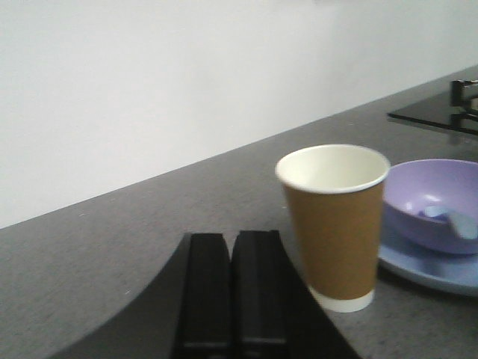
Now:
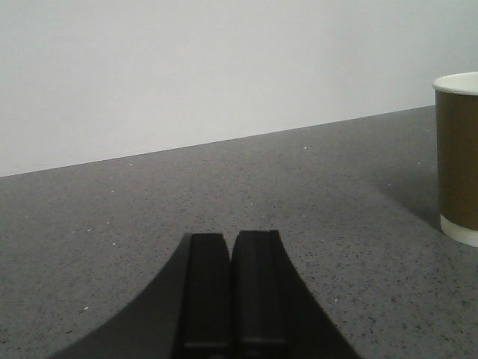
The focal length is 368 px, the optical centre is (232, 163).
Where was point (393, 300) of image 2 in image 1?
out of view
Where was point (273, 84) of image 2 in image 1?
[133, 133]
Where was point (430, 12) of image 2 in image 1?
[271, 48]
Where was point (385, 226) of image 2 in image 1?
hidden
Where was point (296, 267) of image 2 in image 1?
out of view
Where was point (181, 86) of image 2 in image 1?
[23, 151]
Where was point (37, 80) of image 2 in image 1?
out of view
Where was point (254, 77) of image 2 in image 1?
[110, 129]
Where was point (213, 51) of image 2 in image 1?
[57, 109]
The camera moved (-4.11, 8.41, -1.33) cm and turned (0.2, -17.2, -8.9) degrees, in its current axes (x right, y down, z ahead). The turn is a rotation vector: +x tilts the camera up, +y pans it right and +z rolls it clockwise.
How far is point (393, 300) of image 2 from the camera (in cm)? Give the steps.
Same point in image 1: out of view, so can't triangulate
Depth by eye ≈ 26.0 cm
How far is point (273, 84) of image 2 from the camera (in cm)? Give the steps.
Same point in image 1: (133, 133)
Lens distortion: small
With the camera's turn undone = (133, 133) rotated by (-0.2, 17.2, 8.9) degrees = (251, 129)
Parallax in y = 129 - 84 = 45 px
Pixels from centre = 129 - 163 = -34 px
Depth = (focal length · move down - pixels from centre · move ahead) / parallax = (368 · 8.41 - (-34) · (-1.33)) / 45 = (3094.88 - 45.22) / 45 = 3049.66 / 45 = 67.8 cm
